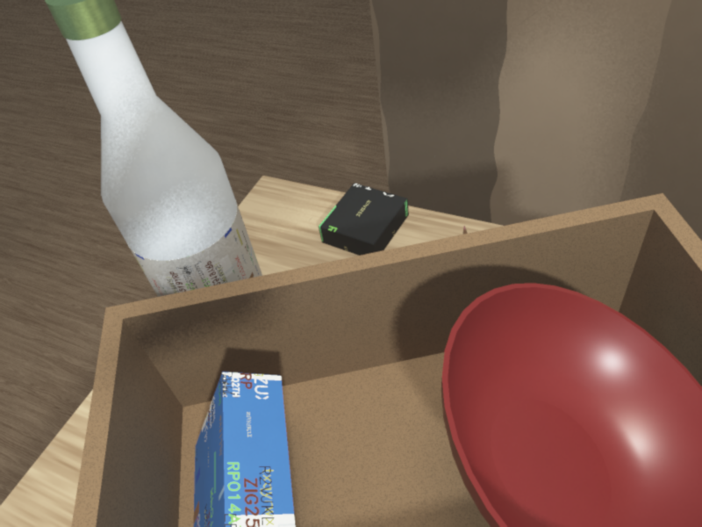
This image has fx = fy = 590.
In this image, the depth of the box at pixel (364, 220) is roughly 55.4 cm.
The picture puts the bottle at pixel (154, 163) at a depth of 33.1 cm.
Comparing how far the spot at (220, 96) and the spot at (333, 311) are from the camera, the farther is the spot at (220, 96).
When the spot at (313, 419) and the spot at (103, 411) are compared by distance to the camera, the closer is the spot at (103, 411).
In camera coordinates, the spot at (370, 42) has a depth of 263.9 cm.
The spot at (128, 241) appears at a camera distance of 37.0 cm.
